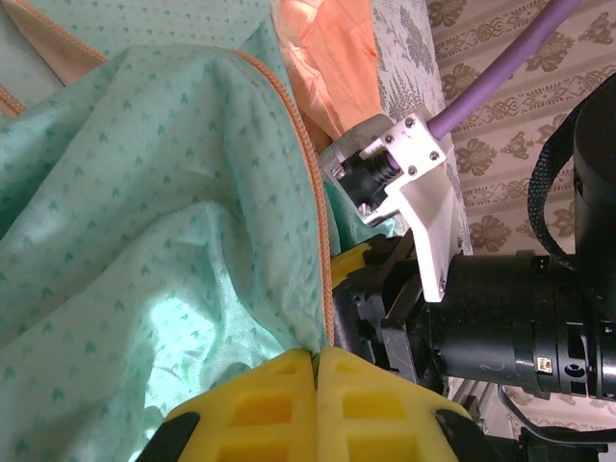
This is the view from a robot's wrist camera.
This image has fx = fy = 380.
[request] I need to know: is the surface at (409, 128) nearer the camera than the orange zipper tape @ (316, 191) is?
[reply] no
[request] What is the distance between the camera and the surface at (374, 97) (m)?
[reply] It's 0.344m away.
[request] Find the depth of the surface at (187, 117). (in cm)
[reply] The surface at (187, 117) sits about 10.8cm away.
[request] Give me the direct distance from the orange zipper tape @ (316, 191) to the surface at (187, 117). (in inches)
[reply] The distance is about 1.7in.
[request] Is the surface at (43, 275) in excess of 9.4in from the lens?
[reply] no
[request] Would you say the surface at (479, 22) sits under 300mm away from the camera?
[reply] no
